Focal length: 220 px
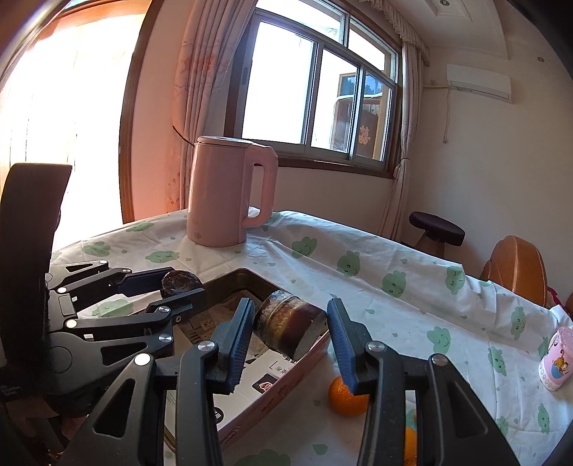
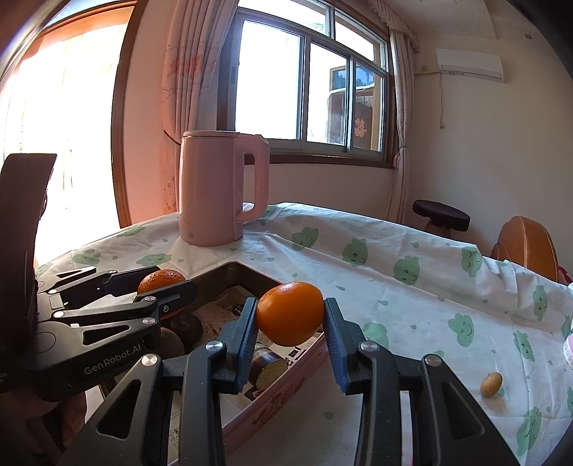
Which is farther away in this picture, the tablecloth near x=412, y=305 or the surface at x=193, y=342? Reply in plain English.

Between the tablecloth near x=412, y=305 and the surface at x=193, y=342, the one lying at greater depth is the tablecloth near x=412, y=305.

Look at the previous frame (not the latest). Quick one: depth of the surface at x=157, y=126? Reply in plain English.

Along the camera's viewing axis, the surface at x=157, y=126 is 77.2 cm out.

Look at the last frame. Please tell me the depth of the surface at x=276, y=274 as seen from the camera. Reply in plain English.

Relative to the camera, the surface at x=276, y=274 sits at a depth of 32.1 cm.

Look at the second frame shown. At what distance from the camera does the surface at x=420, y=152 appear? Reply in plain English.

Relative to the camera, the surface at x=420, y=152 sits at a depth of 193.7 cm.

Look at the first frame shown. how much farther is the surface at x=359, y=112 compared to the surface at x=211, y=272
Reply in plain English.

The distance from the camera to the surface at x=359, y=112 exceeds that to the surface at x=211, y=272 by 120.0 cm.

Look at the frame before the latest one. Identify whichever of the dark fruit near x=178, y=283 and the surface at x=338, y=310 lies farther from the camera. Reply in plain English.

Of the dark fruit near x=178, y=283 and the surface at x=338, y=310, the more remote from the camera is the dark fruit near x=178, y=283.

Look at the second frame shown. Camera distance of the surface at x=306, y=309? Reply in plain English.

Measured from the camera, the surface at x=306, y=309 is 10.4 cm away.

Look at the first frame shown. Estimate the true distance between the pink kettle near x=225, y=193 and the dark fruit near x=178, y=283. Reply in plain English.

Straight-line distance, the pink kettle near x=225, y=193 to the dark fruit near x=178, y=283: 27.5 cm.

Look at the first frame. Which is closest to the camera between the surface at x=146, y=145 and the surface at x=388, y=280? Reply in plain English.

Between the surface at x=146, y=145 and the surface at x=388, y=280, the lens is nearest to the surface at x=388, y=280.

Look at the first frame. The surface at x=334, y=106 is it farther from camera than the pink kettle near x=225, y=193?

Yes

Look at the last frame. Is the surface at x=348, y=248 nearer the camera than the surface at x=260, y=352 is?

No

